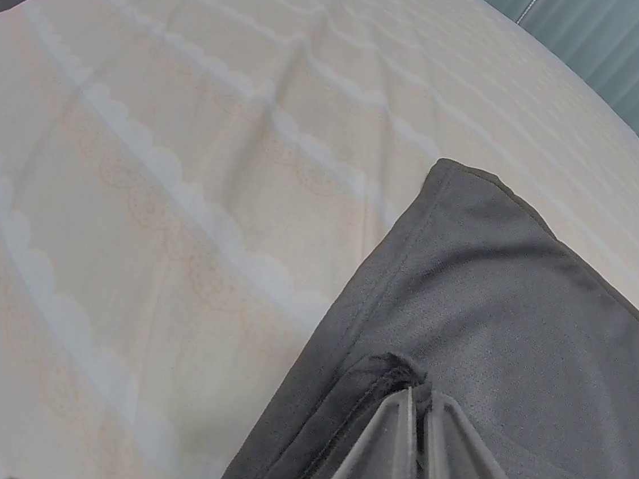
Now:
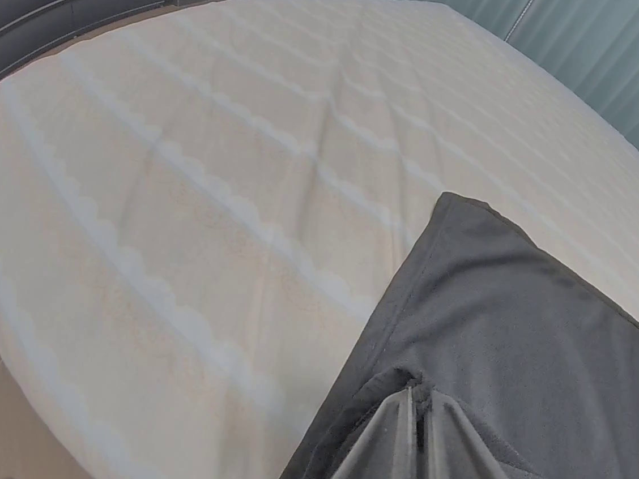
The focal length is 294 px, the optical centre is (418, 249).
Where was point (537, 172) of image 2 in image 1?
[551, 153]
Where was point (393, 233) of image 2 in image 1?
[366, 206]
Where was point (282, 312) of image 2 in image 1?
[186, 311]
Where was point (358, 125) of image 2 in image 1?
[338, 74]
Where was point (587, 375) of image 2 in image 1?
[609, 403]
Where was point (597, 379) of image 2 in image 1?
[619, 408]
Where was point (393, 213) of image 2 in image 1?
[369, 179]
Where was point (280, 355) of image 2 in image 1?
[177, 377]
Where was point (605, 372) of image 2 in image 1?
[628, 398]
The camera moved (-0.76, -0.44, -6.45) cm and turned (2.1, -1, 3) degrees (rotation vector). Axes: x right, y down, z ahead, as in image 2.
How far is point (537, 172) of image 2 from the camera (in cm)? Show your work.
Same point in image 1: (551, 153)
Lens distortion: too large to triangulate
Depth: about 39.8 cm
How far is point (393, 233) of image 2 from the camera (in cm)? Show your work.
Same point in image 1: (366, 206)
Lens distortion: small
Without the rotation = (366, 206) rotated by (-2.1, 1, -3) degrees = (370, 220)
Parallax in x = 370 - 393 = -23 px
Pixels from centre = 370 - 418 = -48 px
Depth = (focal length * move right - pixels from centre * move ahead) / parallax = (294 * (-0.76) - (-48) * (-6.45)) / (-23) = (-223.44 - 309.6) / (-23) = -533.04 / (-23) = 23.2 cm
